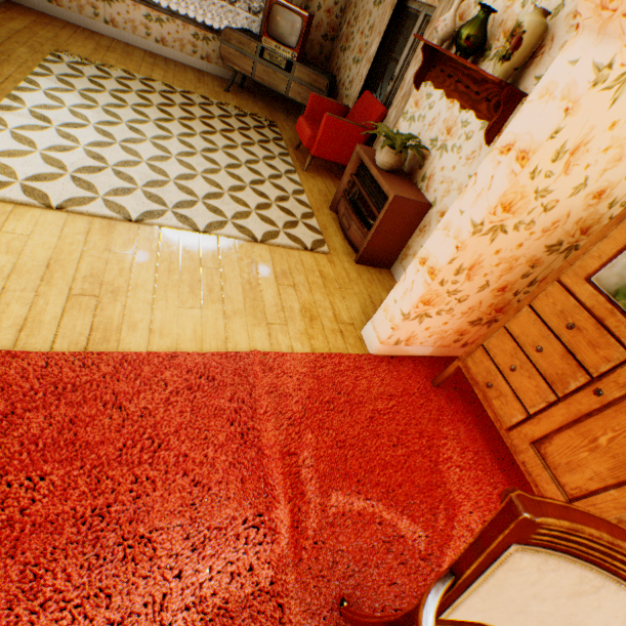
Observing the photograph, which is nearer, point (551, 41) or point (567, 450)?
point (567, 450)

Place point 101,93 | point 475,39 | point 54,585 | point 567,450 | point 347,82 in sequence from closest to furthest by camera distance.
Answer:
1. point 54,585
2. point 567,450
3. point 475,39
4. point 101,93
5. point 347,82

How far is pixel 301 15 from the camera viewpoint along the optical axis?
216 inches

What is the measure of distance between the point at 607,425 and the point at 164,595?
2326 millimetres

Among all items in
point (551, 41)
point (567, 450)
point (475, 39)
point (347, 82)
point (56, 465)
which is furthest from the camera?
point (347, 82)

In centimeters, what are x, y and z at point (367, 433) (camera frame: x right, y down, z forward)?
(39, 86, 232)

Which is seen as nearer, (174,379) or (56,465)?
(56,465)

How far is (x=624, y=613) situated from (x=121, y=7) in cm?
904

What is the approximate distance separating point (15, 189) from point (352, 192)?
3354 millimetres

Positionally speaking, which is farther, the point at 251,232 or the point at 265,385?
the point at 251,232

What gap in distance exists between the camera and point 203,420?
1.99m

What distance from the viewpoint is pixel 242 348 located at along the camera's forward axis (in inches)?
97.2

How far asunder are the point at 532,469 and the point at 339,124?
15.1 ft

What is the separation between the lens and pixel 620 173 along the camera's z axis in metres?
1.94

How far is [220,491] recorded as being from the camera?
5.78 ft

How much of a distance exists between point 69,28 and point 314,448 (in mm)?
7887

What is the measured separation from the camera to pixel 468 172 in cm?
308

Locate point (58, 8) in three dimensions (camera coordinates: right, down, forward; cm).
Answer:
(-433, -518, 573)

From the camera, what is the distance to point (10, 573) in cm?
131

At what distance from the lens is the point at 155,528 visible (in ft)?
5.19

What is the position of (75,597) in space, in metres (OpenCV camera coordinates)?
(-0.95, 1.14, 1.32)

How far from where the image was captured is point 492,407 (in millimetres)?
2304

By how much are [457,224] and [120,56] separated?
21.8ft
